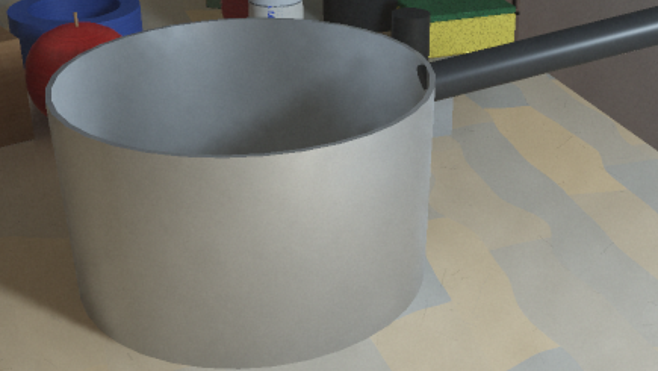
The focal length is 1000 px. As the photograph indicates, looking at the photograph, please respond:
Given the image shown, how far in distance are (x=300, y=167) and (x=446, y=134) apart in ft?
1.000

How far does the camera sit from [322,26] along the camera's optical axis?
606 millimetres

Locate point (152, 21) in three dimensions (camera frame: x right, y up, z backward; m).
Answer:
(-0.171, 0.159, -0.982)

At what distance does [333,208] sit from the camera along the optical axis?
0.464 meters

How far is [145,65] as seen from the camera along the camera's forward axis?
1.970 feet

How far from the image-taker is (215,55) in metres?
0.620

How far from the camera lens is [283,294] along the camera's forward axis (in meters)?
0.476

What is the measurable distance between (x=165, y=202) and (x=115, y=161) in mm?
29

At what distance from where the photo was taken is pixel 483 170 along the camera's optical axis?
2.233 ft

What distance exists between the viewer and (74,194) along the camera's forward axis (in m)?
0.492

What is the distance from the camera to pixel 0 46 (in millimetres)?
700

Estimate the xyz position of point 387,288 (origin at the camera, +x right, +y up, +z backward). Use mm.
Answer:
(30, -52, -510)

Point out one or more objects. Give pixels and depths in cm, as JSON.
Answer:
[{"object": "pot", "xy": [277, 217], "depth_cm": 45.6}, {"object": "sponge", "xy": [465, 21], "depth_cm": 87.4}]
